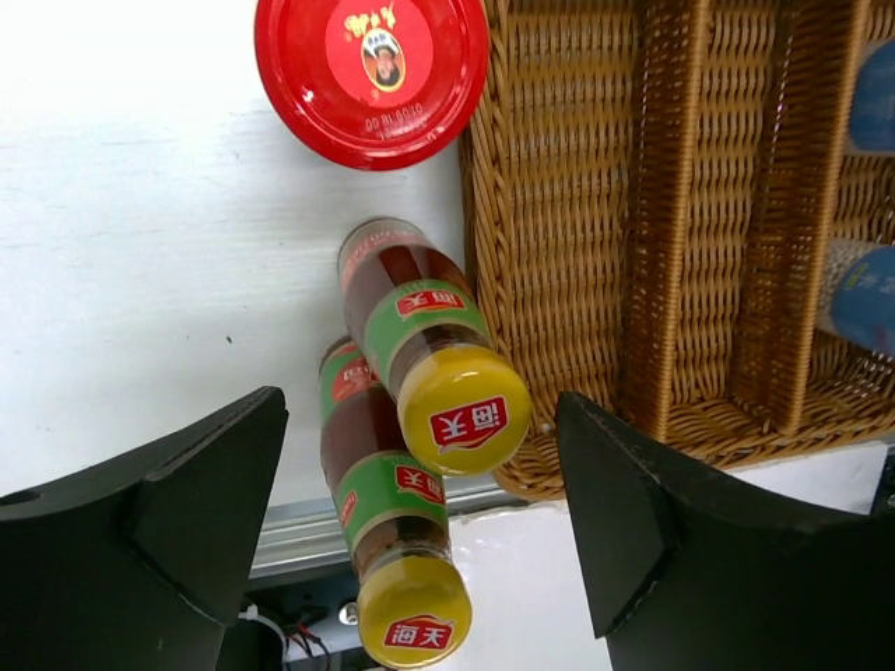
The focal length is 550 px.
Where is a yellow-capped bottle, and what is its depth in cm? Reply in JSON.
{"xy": [414, 608], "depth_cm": 15.2}
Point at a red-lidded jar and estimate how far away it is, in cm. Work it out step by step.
Pixel: (378, 83)
Endpoints: (263, 85), (483, 85)
Size in the image = 483 − 263 = 220 px
Real size ≈ 6.2 cm
Distance = focal length × real size / size in the image = 550 × 6.2 / 220 = 15.5 cm
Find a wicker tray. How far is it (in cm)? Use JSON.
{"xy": [660, 185], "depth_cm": 28.5}
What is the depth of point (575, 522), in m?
0.125
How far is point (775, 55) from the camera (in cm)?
30.6
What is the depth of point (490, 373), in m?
0.138
